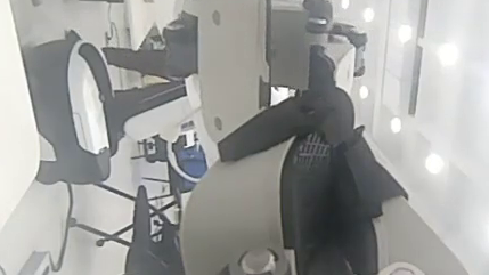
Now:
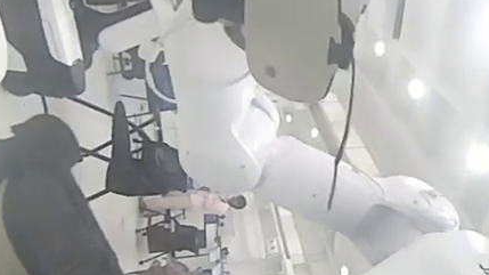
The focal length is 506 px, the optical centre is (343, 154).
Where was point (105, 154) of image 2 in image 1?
[125, 239]
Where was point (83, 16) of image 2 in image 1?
[111, 107]
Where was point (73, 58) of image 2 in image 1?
[100, 147]
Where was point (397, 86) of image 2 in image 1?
[414, 161]
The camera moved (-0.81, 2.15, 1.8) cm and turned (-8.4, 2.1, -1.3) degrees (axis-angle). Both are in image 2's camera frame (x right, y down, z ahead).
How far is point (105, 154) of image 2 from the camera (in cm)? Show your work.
In image 1: (125, 239)
Lens distortion: small
Without the rotation = (125, 239) rotated by (8.4, -2.1, 1.3) degrees = (105, 160)
Disparity in y = 160 - 154 = 6 px, too small to triangulate
Estimated depth ~ 372.5 cm
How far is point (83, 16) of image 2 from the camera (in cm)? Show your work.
In image 1: (111, 107)
Lens distortion: small
Without the rotation = (111, 107) rotated by (8.4, -2.1, 1.3) degrees = (84, 23)
Disparity in y = 23 - 16 = 7 px, too small to triangulate
Estimated depth ~ 241.5 cm
